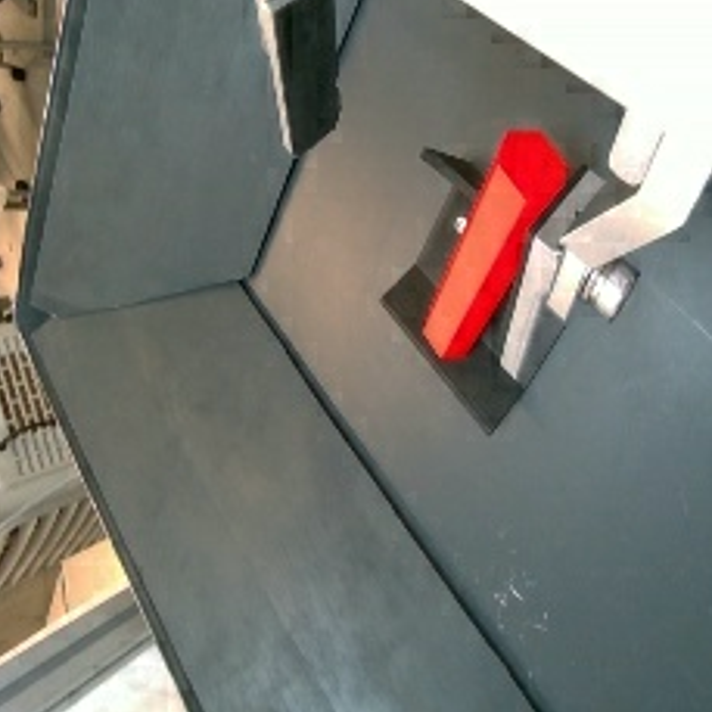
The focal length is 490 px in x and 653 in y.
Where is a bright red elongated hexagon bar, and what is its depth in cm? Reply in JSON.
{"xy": [530, 175], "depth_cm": 25.0}
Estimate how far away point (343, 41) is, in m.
0.444
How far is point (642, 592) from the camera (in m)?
0.343
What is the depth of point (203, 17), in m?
0.423
